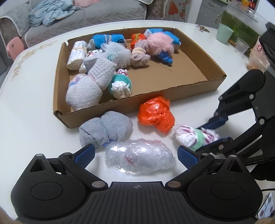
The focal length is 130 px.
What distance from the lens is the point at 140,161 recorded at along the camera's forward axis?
0.141 m

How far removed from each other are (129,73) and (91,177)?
0.214 m

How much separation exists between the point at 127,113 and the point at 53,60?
0.893 ft

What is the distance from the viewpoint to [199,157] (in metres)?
0.098

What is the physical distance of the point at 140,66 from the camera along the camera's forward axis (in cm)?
24.7

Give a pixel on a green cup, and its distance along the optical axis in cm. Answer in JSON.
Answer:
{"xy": [224, 32], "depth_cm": 32.7}

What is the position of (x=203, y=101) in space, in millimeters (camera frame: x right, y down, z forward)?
(131, -43, 218)

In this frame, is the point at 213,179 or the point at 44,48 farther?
the point at 44,48

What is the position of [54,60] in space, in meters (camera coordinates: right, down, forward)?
(-0.221, -0.174, 0.263)

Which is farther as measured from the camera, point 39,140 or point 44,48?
point 44,48

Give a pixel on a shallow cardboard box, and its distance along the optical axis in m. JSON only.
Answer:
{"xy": [173, 93], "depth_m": 0.187}

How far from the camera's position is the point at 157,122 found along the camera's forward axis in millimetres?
169

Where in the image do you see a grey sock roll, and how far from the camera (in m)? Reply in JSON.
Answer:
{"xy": [105, 129], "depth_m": 0.160}

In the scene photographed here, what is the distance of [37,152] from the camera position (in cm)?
16.3

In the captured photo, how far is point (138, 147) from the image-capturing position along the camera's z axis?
5.73 inches

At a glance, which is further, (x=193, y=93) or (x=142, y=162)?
(x=193, y=93)

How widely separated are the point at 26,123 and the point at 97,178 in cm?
23.0

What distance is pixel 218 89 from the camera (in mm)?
236

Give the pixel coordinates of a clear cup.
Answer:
(241,46)

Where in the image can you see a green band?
(200, 139)

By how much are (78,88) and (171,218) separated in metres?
0.172

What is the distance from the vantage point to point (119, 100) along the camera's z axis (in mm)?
161

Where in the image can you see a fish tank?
(240, 22)
